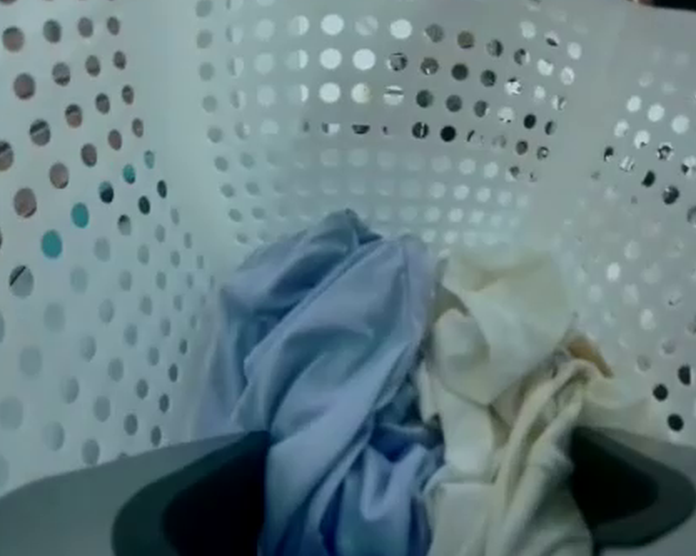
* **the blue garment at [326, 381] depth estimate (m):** 0.085
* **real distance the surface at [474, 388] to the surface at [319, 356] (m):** 0.057
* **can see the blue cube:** no
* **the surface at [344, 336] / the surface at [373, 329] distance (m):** 0.011
